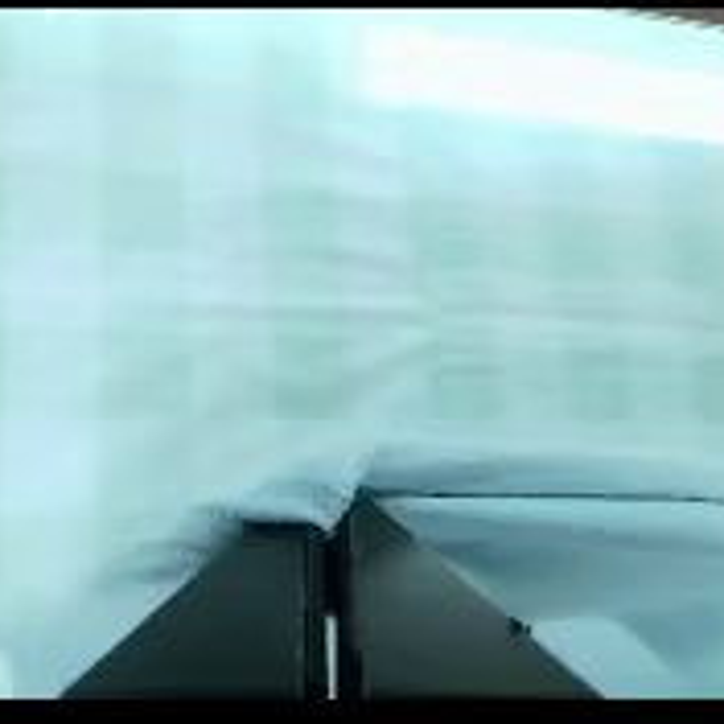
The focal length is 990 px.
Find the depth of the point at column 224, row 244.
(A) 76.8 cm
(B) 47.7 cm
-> (B) 47.7 cm
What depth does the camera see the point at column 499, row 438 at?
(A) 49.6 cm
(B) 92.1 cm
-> (A) 49.6 cm
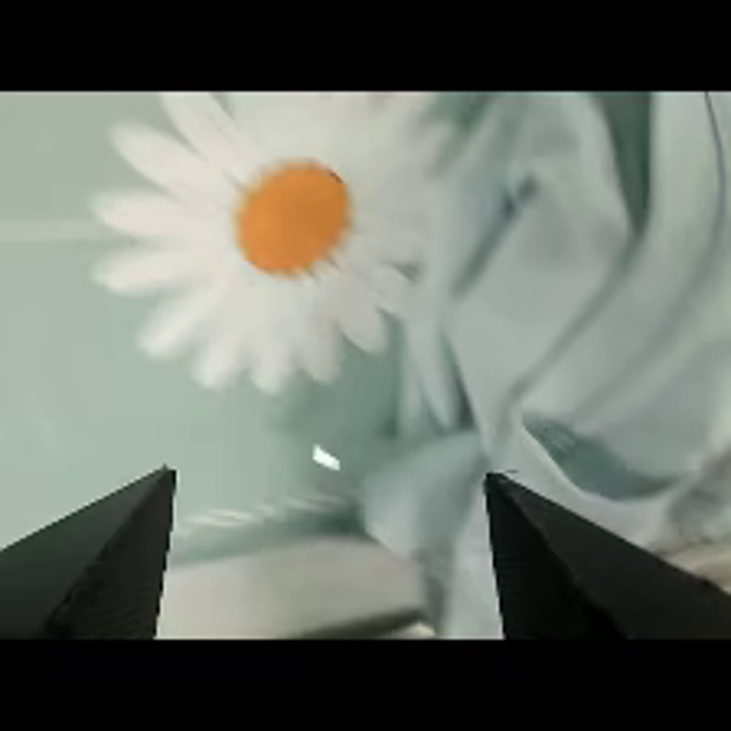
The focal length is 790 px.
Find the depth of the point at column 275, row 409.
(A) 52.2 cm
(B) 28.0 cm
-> (B) 28.0 cm
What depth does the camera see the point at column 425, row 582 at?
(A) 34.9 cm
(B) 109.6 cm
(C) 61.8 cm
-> (A) 34.9 cm
